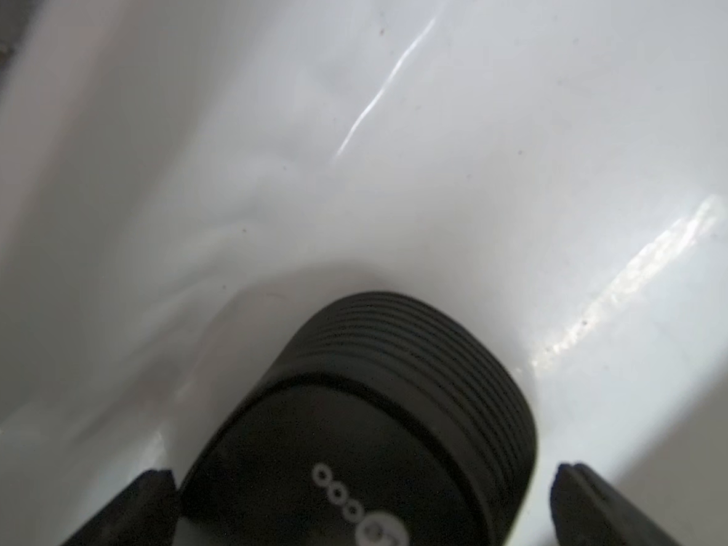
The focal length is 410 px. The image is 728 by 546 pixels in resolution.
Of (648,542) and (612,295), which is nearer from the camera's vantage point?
(648,542)

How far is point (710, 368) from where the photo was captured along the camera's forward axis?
0.339 feet

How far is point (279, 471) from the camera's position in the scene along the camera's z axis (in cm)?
8.7

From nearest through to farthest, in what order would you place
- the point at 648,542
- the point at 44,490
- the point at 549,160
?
1. the point at 648,542
2. the point at 549,160
3. the point at 44,490

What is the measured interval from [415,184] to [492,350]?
0.142 feet

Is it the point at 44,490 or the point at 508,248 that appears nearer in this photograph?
the point at 508,248

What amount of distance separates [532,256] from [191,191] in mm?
81

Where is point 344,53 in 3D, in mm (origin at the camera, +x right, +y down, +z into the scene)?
(-4, -44, 85)

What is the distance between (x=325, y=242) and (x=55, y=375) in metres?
0.081

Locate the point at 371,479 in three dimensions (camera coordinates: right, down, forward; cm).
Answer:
(0.1, 3.7, 8.3)

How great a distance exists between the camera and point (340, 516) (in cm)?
8.5

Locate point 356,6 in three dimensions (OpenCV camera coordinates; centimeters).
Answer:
(-0.2, -5.2, 8.3)

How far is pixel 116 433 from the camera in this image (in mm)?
115

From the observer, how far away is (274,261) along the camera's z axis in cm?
9.9

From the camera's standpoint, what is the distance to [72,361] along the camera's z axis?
0.110 metres

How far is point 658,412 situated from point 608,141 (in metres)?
0.066

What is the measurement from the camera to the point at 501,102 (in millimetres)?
87

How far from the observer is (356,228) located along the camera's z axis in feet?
0.315

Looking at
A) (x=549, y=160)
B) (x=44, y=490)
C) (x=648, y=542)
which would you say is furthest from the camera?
(x=44, y=490)

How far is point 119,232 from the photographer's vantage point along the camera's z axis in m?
0.099

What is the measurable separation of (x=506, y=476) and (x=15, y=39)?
13.8cm

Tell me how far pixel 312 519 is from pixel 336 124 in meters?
0.077

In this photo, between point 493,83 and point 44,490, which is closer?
point 493,83
